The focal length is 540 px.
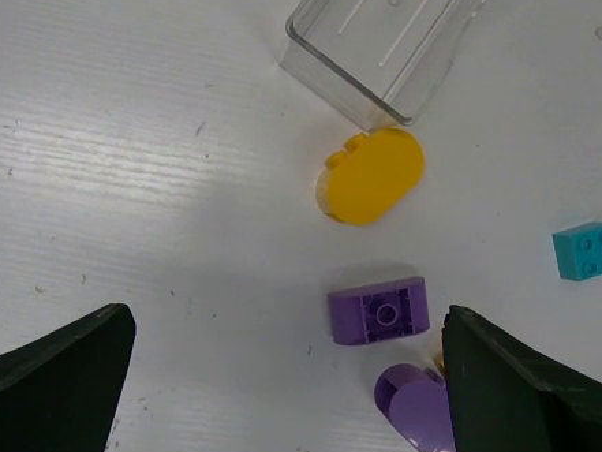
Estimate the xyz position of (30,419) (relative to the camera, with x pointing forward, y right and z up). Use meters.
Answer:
(0.096, -0.050, -0.036)

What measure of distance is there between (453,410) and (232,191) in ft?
0.728

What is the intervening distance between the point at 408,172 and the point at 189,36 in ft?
0.491

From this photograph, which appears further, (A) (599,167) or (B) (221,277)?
(A) (599,167)

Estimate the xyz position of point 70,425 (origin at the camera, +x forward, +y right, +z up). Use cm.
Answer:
(11.0, -4.9, -4.2)

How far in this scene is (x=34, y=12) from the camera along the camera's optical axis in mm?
301

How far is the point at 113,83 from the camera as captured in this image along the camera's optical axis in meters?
0.310

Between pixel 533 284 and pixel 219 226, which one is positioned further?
pixel 533 284

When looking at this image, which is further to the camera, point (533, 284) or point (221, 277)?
point (533, 284)

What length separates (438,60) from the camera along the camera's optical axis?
343 mm

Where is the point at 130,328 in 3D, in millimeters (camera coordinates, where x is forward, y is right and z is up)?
(149, -48, -29)

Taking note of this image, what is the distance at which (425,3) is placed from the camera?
0.340 m

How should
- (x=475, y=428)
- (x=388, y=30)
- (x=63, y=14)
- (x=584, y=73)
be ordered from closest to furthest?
(x=475, y=428) < (x=63, y=14) < (x=388, y=30) < (x=584, y=73)

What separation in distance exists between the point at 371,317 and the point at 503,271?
9.8 cm

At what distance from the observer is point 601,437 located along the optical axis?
0.202 ft

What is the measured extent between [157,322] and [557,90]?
0.297 meters

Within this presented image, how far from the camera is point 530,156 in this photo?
356 mm

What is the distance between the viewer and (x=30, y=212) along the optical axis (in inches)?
12.02

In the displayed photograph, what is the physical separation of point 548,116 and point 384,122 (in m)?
0.113

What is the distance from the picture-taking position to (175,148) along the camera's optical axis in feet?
1.042

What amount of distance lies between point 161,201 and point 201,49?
0.299ft

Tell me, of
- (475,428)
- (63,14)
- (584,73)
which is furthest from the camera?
(584,73)

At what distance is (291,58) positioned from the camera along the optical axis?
327 millimetres
